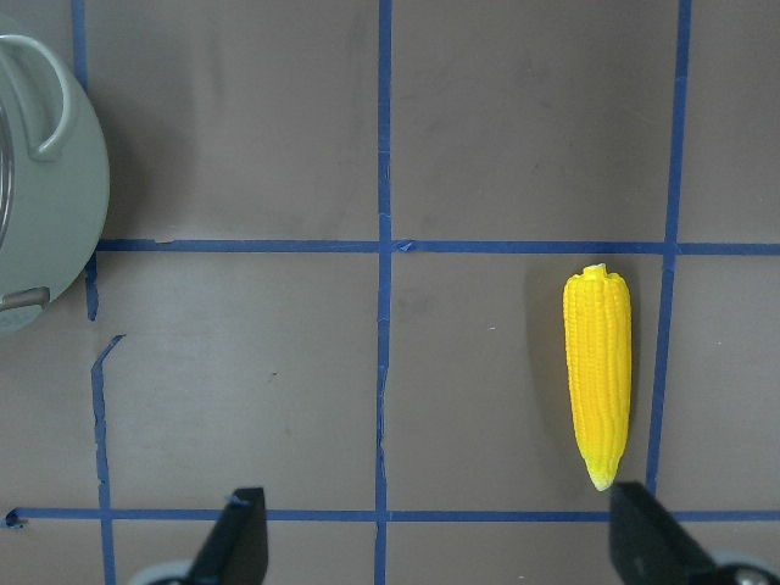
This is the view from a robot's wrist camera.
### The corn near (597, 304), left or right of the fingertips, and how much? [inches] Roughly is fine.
right 6

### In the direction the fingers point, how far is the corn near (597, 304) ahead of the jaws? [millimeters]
273

